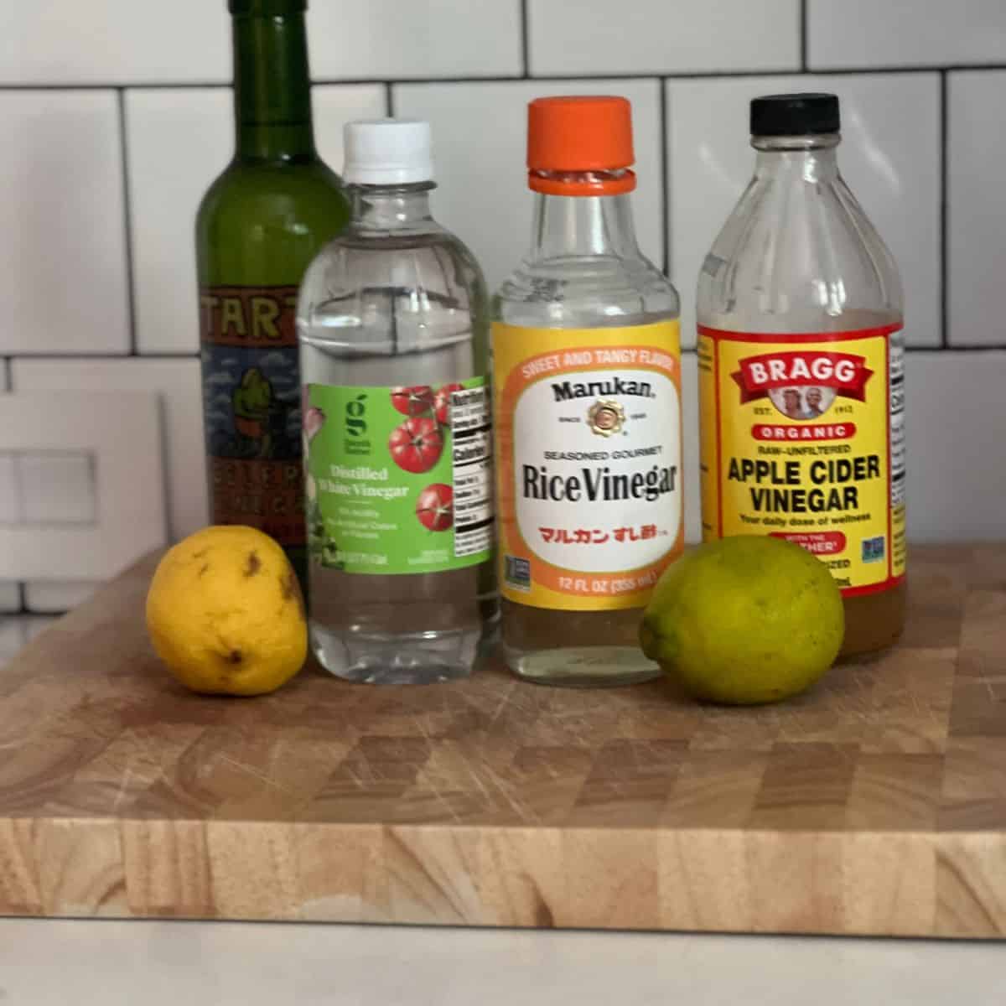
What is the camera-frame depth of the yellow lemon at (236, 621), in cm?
100.3
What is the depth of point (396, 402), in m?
1.02
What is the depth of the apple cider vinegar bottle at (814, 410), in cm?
101.1
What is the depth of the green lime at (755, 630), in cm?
96.5
